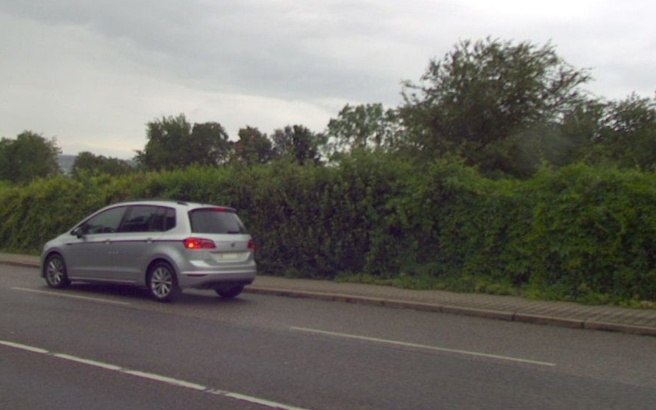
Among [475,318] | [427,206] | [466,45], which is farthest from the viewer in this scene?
[466,45]

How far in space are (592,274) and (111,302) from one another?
7.69 metres

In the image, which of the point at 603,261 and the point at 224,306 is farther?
the point at 603,261

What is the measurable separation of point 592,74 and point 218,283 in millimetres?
10455

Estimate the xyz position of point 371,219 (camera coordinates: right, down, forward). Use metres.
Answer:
(0.81, 0.28, 14.70)

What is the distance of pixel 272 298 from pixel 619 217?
5600mm

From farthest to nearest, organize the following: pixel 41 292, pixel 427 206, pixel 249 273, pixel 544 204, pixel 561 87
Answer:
pixel 561 87
pixel 427 206
pixel 544 204
pixel 41 292
pixel 249 273

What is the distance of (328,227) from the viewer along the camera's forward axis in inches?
607

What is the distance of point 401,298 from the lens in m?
12.6

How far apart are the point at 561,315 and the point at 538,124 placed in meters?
5.81

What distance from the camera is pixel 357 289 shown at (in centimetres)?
1384

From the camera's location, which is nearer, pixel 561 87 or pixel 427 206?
pixel 427 206

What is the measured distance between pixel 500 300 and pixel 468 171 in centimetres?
299

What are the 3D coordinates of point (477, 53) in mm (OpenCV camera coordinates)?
(3524, -3540, 18365)

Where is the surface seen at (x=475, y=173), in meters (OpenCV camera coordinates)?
(2.82, -0.59, 15.00)

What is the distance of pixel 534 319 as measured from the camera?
10864 millimetres

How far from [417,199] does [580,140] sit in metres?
5.53

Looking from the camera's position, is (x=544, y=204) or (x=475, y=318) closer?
(x=475, y=318)

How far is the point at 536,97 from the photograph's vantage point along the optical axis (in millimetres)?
17079

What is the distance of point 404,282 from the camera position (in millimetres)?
13908

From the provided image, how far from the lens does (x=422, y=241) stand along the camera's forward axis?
14627mm

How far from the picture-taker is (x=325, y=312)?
11.1 metres

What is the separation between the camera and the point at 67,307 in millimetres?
10299
